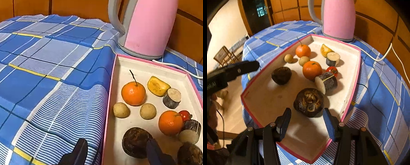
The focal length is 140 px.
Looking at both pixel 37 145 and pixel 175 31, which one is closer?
pixel 37 145

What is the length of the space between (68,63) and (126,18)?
0.182 m

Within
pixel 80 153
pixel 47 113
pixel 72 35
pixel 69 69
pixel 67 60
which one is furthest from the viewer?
pixel 72 35

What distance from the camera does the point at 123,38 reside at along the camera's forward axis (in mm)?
364

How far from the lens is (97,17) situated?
1.897ft

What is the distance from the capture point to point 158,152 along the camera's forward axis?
0.278 feet

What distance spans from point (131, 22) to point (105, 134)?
0.280m

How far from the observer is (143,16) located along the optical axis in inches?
11.88

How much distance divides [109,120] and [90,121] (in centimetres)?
3.7

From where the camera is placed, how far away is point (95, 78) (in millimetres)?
256

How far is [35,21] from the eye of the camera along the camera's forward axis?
559 millimetres

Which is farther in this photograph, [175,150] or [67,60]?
[67,60]

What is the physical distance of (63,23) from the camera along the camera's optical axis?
1.747ft

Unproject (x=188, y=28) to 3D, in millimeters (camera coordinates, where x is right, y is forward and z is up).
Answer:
(311, 424, 216)

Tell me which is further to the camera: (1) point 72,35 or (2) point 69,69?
(1) point 72,35

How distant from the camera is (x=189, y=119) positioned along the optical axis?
7.73 inches

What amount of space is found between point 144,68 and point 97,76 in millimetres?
124

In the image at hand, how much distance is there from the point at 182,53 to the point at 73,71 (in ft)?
1.417

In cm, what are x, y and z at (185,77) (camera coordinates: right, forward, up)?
(20.5, 30.2, 1.9)

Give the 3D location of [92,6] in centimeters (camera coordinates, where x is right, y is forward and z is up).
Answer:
(-4.5, 55.3, 33.7)

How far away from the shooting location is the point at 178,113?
0.606ft

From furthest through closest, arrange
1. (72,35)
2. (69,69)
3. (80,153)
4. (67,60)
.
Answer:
(72,35), (67,60), (69,69), (80,153)

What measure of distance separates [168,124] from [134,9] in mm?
270
